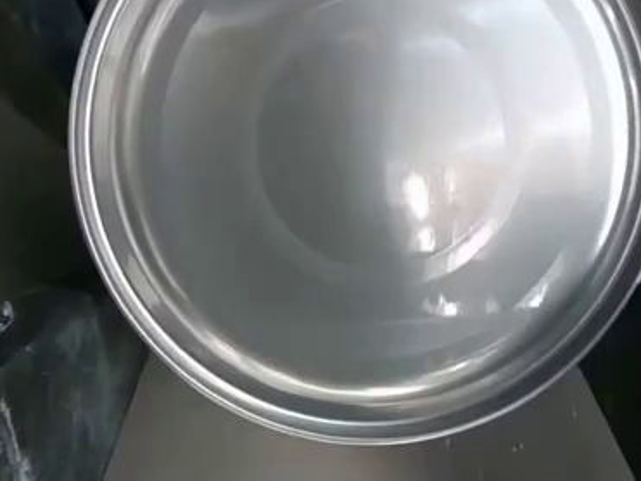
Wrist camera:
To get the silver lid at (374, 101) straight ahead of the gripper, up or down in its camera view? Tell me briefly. Up, as the camera sees it.
